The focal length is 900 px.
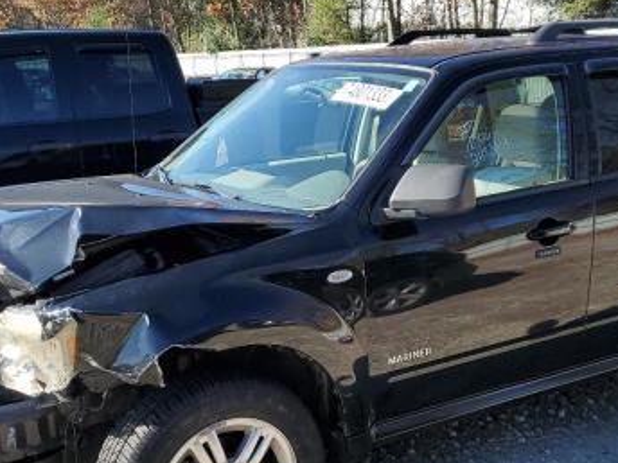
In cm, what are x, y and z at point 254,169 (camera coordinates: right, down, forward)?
(-23, -26, 394)

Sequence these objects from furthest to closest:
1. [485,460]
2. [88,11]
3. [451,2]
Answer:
1. [88,11]
2. [451,2]
3. [485,460]

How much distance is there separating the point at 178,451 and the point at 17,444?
20.0 inches

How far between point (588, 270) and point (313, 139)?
4.40 feet

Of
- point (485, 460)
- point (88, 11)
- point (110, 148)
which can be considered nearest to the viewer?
point (485, 460)

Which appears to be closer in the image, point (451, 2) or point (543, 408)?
point (543, 408)

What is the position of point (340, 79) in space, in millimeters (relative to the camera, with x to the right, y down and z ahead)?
(144, -677, 4125)

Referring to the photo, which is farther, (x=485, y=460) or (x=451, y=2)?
(x=451, y=2)

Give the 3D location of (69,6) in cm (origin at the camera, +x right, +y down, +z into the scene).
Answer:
(-1064, -996, 4166)

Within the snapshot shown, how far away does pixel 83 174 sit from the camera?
6.51 metres

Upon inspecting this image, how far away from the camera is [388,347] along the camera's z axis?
343 centimetres

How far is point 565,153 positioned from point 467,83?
59 cm

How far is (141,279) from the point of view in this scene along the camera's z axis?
2960 millimetres

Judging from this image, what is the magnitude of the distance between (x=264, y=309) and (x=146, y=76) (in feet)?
14.0

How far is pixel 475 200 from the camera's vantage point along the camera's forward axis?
11.2ft

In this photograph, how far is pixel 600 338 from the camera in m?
4.10

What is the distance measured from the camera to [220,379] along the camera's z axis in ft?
10.0

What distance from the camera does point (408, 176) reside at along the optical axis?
3.30 meters

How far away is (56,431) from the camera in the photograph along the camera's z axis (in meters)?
2.92

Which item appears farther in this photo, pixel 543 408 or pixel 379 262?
pixel 543 408

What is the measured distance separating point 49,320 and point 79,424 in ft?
1.30

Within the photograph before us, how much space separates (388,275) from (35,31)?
416cm

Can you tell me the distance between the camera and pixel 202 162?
4.19 meters
